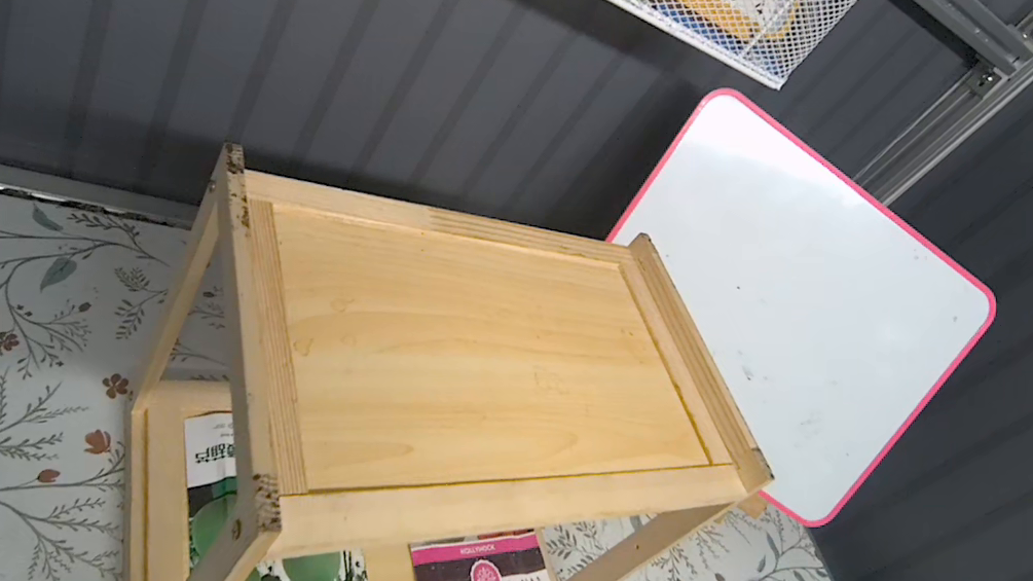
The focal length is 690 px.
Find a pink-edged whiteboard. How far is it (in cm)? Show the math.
Pixel: (841, 315)
Endpoints: (634, 199), (911, 419)
Size in the image = sqrt((911 - 634)^2 + (419 - 199)^2) = 354 px
Actual size ≈ 34.2 cm
Distance from the camera = focal length * actual size / size in the image = 690 * 34.2 / 354 = 66.7 cm
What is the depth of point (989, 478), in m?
0.704
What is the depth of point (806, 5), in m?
0.468
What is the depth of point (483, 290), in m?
0.400
